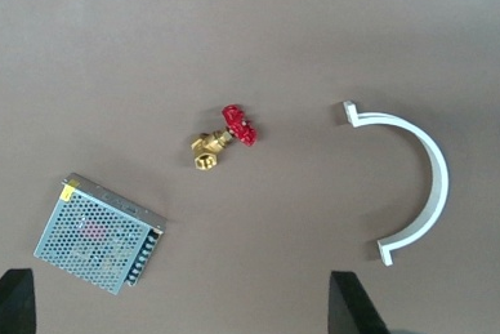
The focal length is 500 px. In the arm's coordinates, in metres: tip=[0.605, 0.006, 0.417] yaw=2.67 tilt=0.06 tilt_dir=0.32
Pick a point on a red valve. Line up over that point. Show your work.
Red valve: at (239, 124)
Going straight down, the gripper lands at: (220, 115)
Offset right in the picture ≈ 0.022 m
Offset up in the picture ≈ -0.005 m
Picture right, in the arm's axes = (cos(yaw), sin(yaw)) = (cos(2.67), sin(2.67)) = (-0.891, 0.454)
Picture up, in the arm's axes = (-sin(yaw), cos(yaw)) = (-0.454, -0.891)
Move = offset right × picture right + offset up × picture up = 0.022 × (-0.891, 0.454) + (-0.005) × (-0.454, -0.891) = (-0.017, 0.014) m
Target = tip + move = (0.605, 0.006) + (-0.017, 0.014) = (0.588, 0.020) m
Distance to move = √((-0.017)² + 0.014²) = 0.022 m
Lined up before the move (within 0.02 m)? 0.022 ≥ 0.02, so no
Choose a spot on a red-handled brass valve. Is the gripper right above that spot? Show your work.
Red-handled brass valve: at (206, 146)
Going straight down, the gripper lands at: (220, 115)
Offset right in the picture ≈ -0.015 m
Offset up in the picture ≈ -0.032 m
Picture right, in the arm's axes = (cos(yaw), sin(yaw)) = (cos(2.67), sin(2.67)) = (-0.891, 0.454)
Picture up, in the arm's axes = (-sin(yaw), cos(yaw)) = (-0.454, -0.891)
Move = offset right × picture right + offset up × picture up = -0.015 × (-0.891, 0.454) + (-0.032) × (-0.454, -0.891) = (0.028, 0.022) m
Target = tip + move = (0.605, 0.006) + (0.028, 0.022) = (0.633, 0.028) m
Distance to move = √(0.028² + 0.022²) = 0.036 m
Lined up (within 0.02 m)? 0.036 ≥ 0.02, so no
